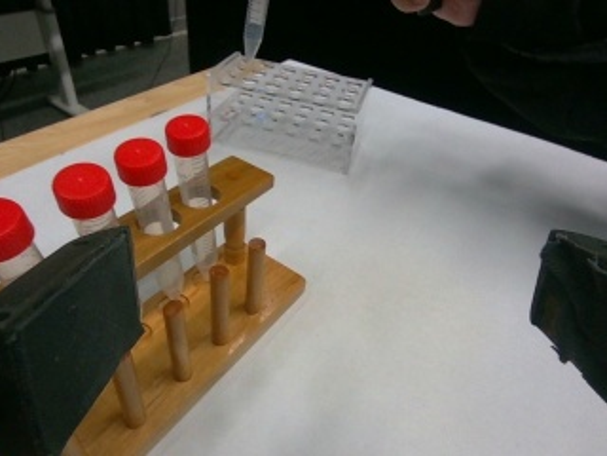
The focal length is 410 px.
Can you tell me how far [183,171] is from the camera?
20.5 centimetres

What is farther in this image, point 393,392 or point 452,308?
point 452,308

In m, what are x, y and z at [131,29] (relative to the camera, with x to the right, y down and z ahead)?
(-0.970, -1.118, 2.293)

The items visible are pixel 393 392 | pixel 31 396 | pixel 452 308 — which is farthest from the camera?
pixel 452 308

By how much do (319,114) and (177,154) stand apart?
222mm

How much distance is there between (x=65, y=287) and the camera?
0.06 m

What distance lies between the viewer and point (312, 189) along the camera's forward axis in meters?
0.40

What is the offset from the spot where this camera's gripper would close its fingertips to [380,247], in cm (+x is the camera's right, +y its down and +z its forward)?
(5.6, 0.9, 22.9)

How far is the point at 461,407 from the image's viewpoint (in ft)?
0.79

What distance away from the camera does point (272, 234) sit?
341 mm

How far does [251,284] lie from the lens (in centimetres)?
24.1

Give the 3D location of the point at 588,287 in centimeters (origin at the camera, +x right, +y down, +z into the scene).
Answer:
(5.1, 1.1, 7.4)

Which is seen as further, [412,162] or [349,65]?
[349,65]

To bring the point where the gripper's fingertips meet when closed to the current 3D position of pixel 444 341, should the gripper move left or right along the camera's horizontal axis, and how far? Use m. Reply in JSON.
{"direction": "right", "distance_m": 0.087}

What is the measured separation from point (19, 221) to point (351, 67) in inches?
47.46

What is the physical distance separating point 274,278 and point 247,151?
195mm

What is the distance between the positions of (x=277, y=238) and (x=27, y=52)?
1685 mm

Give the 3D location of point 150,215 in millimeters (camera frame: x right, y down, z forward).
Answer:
(-71, -6, 191)

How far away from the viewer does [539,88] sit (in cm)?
34.2

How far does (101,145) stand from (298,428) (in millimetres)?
340

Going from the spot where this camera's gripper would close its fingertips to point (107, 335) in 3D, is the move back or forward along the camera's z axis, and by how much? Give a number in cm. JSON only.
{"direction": "back", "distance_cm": 3.9}

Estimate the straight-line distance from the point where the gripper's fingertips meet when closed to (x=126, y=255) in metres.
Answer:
0.05

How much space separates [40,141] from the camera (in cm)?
44.6

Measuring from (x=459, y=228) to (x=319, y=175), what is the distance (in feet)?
0.47

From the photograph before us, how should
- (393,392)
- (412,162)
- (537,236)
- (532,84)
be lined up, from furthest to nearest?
(412,162) > (537,236) > (532,84) > (393,392)

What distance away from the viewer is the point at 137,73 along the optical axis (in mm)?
2105
